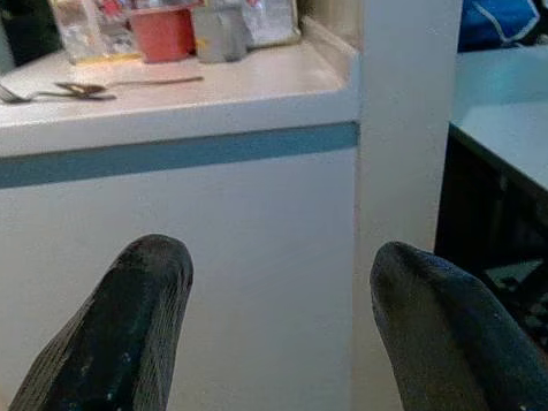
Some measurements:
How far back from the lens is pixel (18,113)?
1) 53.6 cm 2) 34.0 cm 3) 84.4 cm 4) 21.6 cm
1

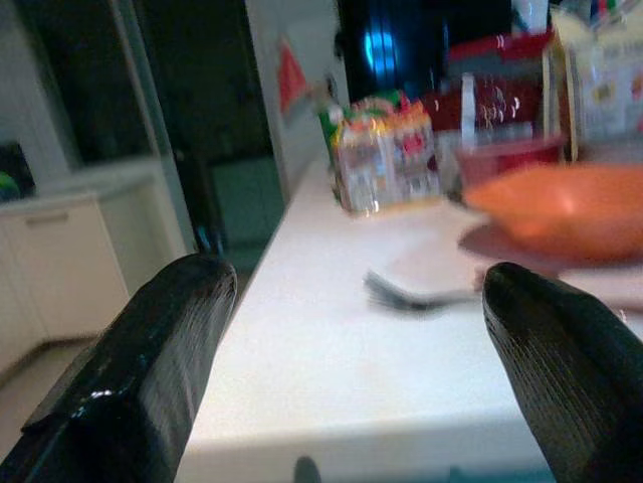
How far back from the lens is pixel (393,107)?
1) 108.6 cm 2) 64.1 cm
2

